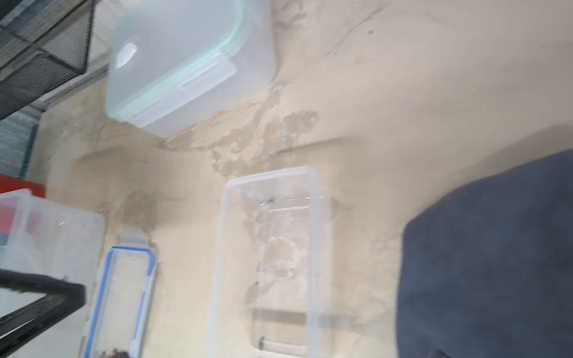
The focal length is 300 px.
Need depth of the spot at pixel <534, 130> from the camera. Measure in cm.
19.8
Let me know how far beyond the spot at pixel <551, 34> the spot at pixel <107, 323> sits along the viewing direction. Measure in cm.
13.2
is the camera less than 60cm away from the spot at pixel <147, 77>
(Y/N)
Y
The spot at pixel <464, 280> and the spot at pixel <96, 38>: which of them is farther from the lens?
spot at pixel <96, 38>
